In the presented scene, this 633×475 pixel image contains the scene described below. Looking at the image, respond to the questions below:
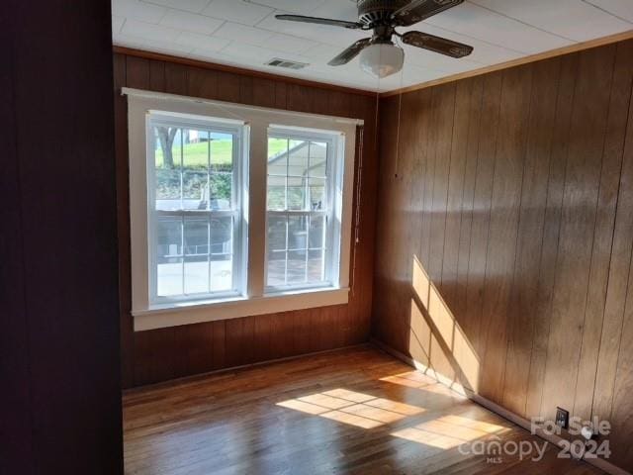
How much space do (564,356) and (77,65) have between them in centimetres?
291

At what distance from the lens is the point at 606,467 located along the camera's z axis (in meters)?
2.33

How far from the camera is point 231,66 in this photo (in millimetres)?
3135

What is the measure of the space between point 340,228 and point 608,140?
2199 mm

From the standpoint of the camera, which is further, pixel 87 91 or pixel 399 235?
pixel 399 235

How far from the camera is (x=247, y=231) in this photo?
11.2ft

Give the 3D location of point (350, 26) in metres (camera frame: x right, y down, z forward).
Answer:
(0.16, -0.96, 1.83)

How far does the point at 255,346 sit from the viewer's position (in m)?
3.58

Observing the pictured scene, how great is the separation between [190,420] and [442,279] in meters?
2.22

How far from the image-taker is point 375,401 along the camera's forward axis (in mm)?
3053

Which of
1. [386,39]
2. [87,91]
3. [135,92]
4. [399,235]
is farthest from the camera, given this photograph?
[399,235]

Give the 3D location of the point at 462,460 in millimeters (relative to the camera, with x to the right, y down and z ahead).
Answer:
(869, 1329, 2387)

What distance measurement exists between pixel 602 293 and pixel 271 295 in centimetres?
243

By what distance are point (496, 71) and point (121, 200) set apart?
287cm

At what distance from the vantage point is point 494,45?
8.05ft

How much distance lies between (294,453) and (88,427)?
197 centimetres

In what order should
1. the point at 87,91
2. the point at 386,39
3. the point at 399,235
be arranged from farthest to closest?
the point at 399,235 > the point at 386,39 > the point at 87,91

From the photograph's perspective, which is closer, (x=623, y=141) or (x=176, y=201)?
(x=623, y=141)

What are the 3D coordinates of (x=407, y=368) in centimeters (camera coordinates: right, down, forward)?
(84, 120, 367)

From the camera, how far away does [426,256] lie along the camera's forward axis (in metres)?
3.54

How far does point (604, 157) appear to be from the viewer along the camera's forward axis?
7.60 ft

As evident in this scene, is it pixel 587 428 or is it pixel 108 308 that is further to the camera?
pixel 587 428

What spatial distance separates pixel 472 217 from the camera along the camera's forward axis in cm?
311
